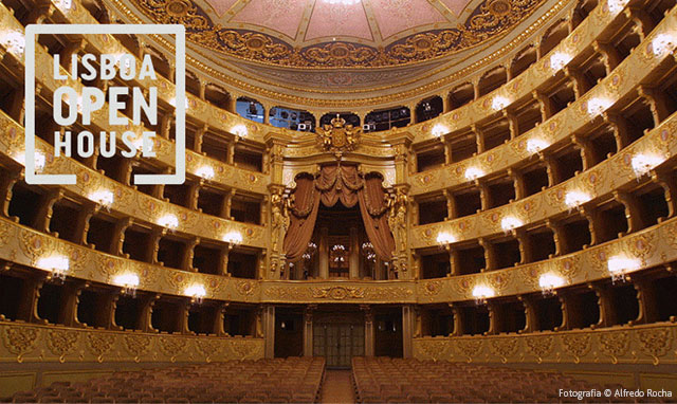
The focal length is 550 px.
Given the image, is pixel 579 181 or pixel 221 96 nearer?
pixel 579 181

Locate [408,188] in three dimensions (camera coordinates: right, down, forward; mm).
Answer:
(3082, -579, 24078)

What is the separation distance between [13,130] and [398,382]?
10.9 m

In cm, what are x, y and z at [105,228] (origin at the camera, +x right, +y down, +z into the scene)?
(-837, 97, 1973)

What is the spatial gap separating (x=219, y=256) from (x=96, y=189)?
287 inches

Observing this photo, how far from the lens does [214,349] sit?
21.0 metres

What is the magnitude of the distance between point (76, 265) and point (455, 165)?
14853mm

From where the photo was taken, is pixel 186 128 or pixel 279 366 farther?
pixel 186 128

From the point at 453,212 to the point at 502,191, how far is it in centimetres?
228

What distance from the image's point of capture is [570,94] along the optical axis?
68.0 ft

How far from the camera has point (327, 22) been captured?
23375mm

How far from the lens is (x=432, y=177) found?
23797 millimetres

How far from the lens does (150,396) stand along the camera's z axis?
858cm

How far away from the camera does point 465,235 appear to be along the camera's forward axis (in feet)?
72.1

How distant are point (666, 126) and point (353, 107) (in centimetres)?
1550

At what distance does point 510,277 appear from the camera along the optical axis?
19.9m

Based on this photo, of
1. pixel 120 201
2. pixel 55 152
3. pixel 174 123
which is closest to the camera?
pixel 55 152

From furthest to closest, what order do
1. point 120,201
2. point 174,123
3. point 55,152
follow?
point 174,123
point 120,201
point 55,152

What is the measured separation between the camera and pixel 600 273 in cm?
1616

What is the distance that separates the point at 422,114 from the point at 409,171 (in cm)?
334

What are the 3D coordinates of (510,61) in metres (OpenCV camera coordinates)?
(7.06, -5.76, 22.58)

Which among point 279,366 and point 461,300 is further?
point 461,300

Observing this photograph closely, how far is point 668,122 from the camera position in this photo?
1348 cm
